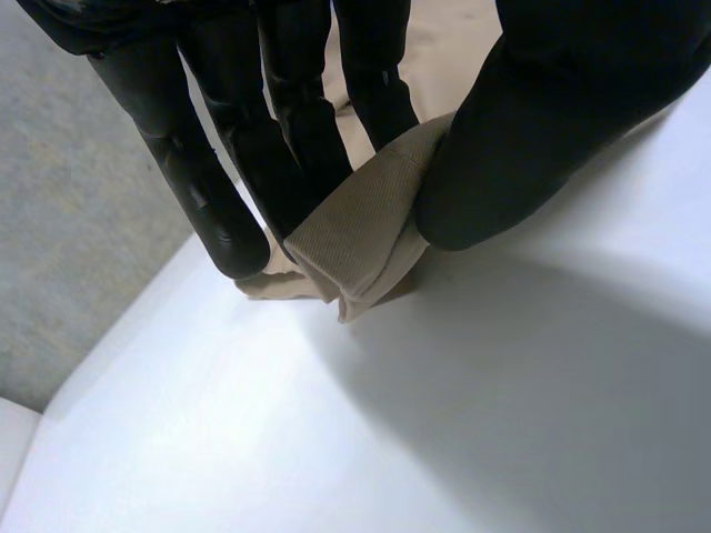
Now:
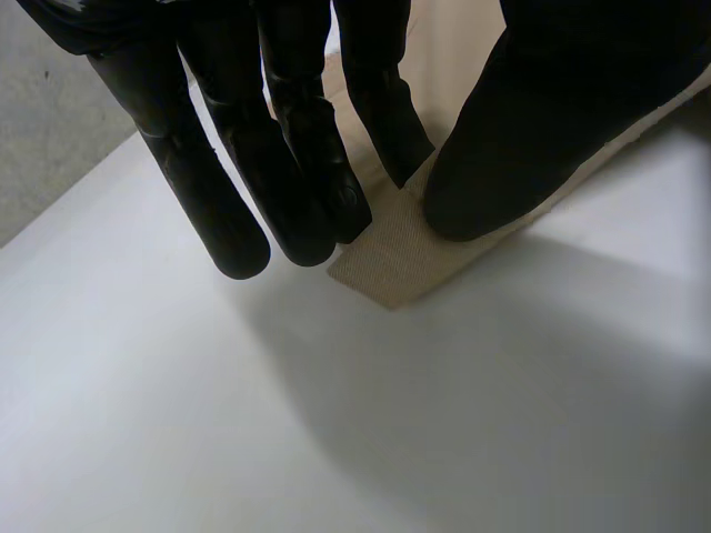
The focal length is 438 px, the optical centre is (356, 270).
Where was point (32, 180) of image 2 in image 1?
[143, 254]
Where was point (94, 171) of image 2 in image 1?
[189, 242]
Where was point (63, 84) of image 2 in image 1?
[162, 173]
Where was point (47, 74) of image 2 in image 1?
[149, 168]
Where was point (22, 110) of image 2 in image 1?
[133, 199]
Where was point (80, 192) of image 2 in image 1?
[179, 262]
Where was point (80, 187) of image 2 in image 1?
[179, 257]
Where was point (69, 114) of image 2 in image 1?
[167, 197]
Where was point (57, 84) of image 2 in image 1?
[157, 174]
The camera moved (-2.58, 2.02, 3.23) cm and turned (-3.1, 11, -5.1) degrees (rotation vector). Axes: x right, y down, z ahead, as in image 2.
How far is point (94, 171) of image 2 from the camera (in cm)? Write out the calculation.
Same point in image 1: (189, 242)
Lens distortion: small
Without the rotation = (189, 242) rotated by (3.1, -11, 5.1) degrees = (87, 194)
Disparity in y = 194 − 171 = 23 px
Pixels from centre = 194 − 270 = -76 px
Depth = (focal length × move down − pixels from centre × move ahead) / disparity = (438 × 2.02 − (-76) × 3.23) / 23 = (884.76 − (-245.48)) / 23 = 1130.24 / 23 = 49.1 cm
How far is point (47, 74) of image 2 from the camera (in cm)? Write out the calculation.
Same point in image 1: (149, 168)
Lens distortion: small
Without the rotation = (149, 168) rotated by (3.1, -11, 5.1) degrees = (43, 104)
Disparity in y = 104 − 74 = 30 px
Pixels from centre = 104 − 270 = -166 px
Depth = (focal length × move down − pixels from centre × move ahead) / disparity = (438 × 2.02 − (-166) × 3.23) / 30 = (884.76 − (-536.18)) / 30 = 1420.94 / 30 = 47.4 cm
